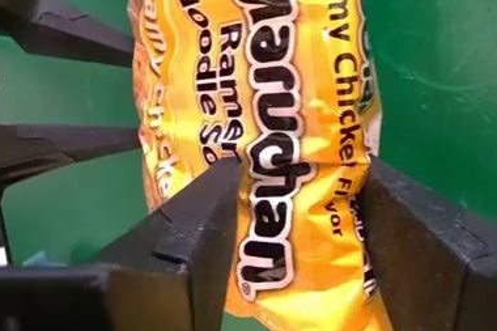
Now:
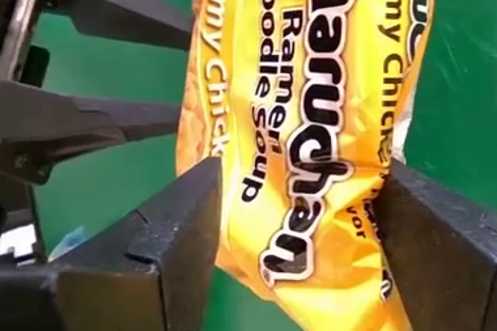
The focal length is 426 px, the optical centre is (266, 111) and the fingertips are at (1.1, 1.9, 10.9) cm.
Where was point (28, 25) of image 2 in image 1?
out of view
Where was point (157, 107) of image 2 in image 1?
[102, 131]
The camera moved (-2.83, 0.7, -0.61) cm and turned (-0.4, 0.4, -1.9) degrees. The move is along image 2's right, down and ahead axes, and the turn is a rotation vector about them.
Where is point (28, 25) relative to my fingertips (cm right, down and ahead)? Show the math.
In image 1: out of view, so can't triangulate
Estimated depth ≈ 15.1 cm
Right of the camera = (x - centre x) * depth / focal length = (28 - 266) * 15.1 / 426 = -8.4 cm
Down from the camera = (y - centre y) * depth / focal length = (25 - 111) * 15.1 / 426 = -3.0 cm
From the fingertips = (right, down, depth) - fingertips = (-8.4, -3.0, 15.1) - (1.1, 1.9, 10.9) = (-9.5, -4.9, 4.2) cm
If I closed now, would that point be between the fingertips? no
